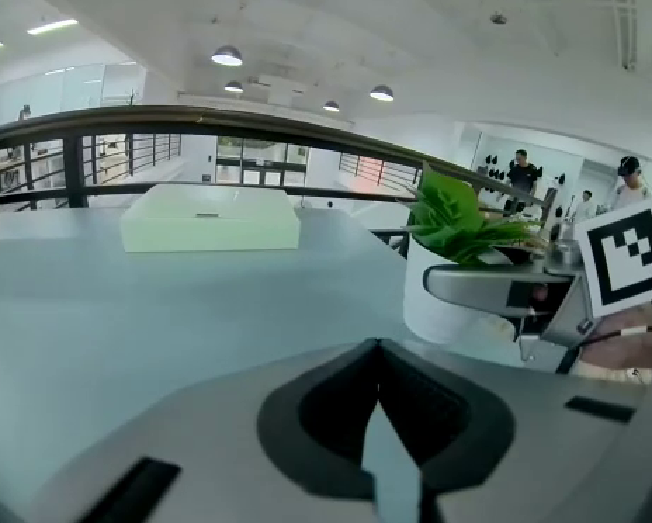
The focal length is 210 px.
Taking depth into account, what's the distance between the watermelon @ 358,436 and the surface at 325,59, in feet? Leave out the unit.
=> Watermelon not found.
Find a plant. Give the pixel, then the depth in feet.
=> 464,232, 0.5 feet
